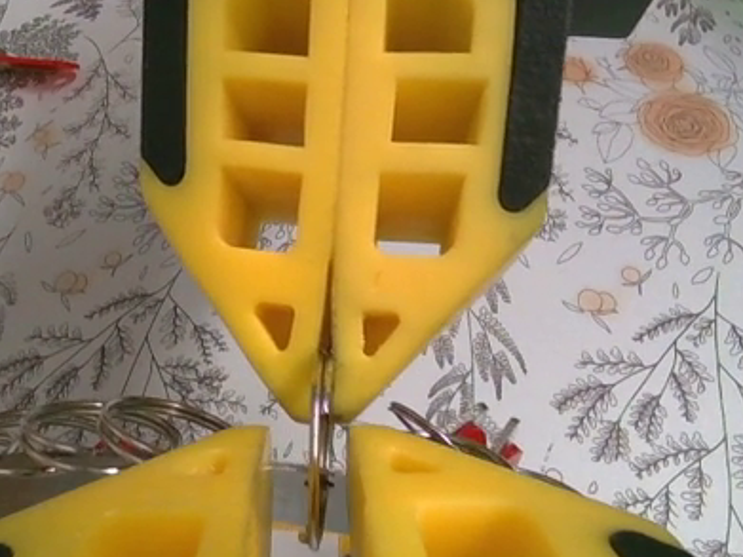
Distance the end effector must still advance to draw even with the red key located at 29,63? about 12 inches
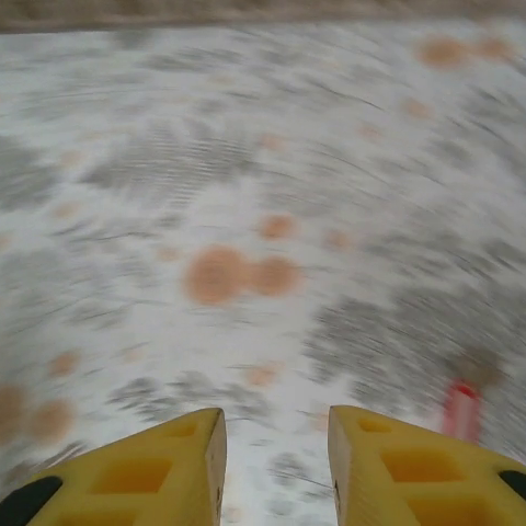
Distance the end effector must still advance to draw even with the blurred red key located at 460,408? about 4 inches
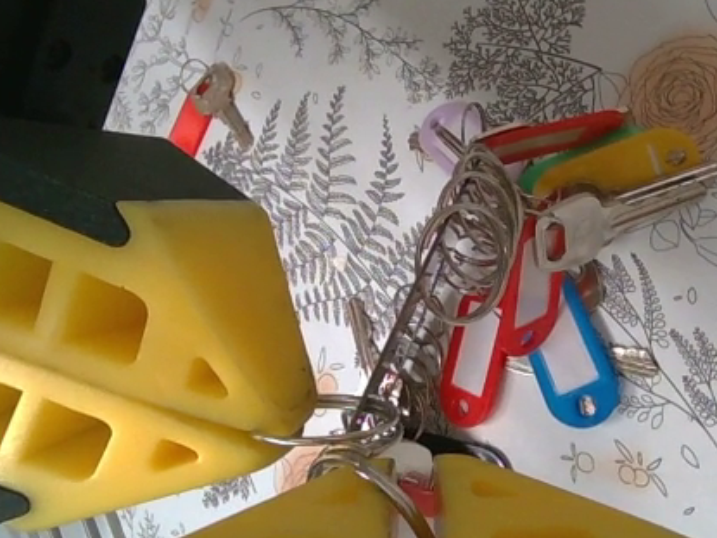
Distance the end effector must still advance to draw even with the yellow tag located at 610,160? about 4 inches
